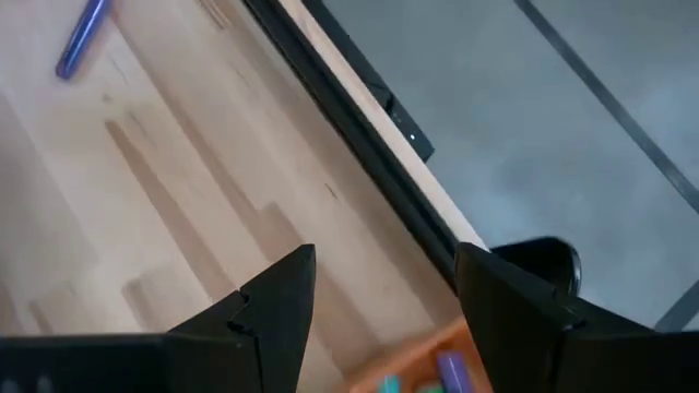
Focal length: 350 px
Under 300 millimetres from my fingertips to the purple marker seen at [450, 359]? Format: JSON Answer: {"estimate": true}
